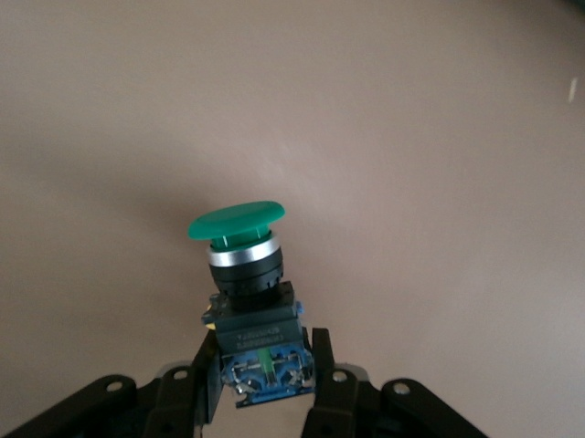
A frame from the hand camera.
**the depth at point [45, 337] (cm)?**
roughly 28.2 centimetres

**What distance separates point [179, 57] from point [448, 171] (cm)?**
roughly 24.0 centimetres

**how much further is point [545, 377] than point [29, 327] from the cam
Measure in cm.**
roughly 6.5 centimetres

**What's the depth of point [100, 271] in this frame (cm)?**
roughly 28.2 centimetres

**How far off is point [179, 57] from whoever took this picture (cm)?**
roughly 27.1 centimetres

**Distance, point [45, 337] to point [545, 377] (cm)?**
roughly 45.6 centimetres

**Checking: how far is point [464, 125] from point [100, 271] (cm)?**
roughly 32.8 centimetres

